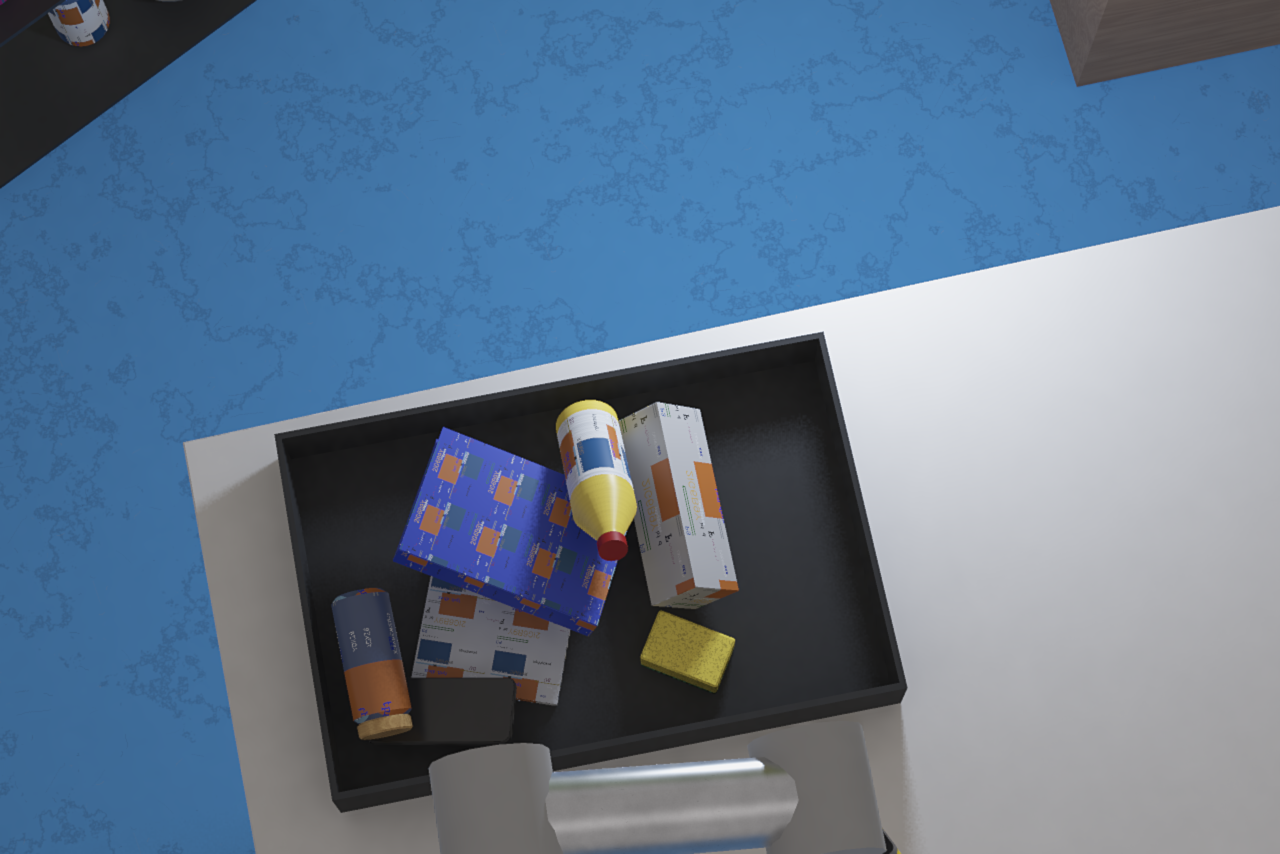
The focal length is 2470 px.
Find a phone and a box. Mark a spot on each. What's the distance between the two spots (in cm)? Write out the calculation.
Phone: pixel (458, 711), depth ≈ 257.8 cm
Box: pixel (677, 507), depth ≈ 258.5 cm
Offset across the image ≈ 31.2 cm
Depth offset = 258.5 - 257.8 = 0.7 cm
Straight-line distance = sqrt(offset across the image^2 + depth offset^2) = sqrt(31.2^2 + 0.7^2) = 31.2 cm
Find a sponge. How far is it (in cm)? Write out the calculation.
Location: (687, 652)
Opposite edges: (649, 637), (726, 667)
Span in the image = sqrt((726 - 649)^2 + (667 - 637)^2) = 83 px
Real span ≈ 8.7 cm
Distance from the camera = focal length * real span / span in the image = 2470 * 8.7 / 83 = 258.9 cm
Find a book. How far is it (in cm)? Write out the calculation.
Location: (504, 534)
Opposite edges: (417, 494), (614, 569)
Span in the image = sqrt((614 - 417)^2 + (569 - 494)^2) = 211 px
Real span ≈ 22.0 cm
Distance from the camera = focal length * real span / span in the image = 2470 * 22.0 / 211 = 257.5 cm
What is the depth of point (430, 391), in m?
2.729
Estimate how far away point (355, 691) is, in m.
2.536
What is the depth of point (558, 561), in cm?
257.1
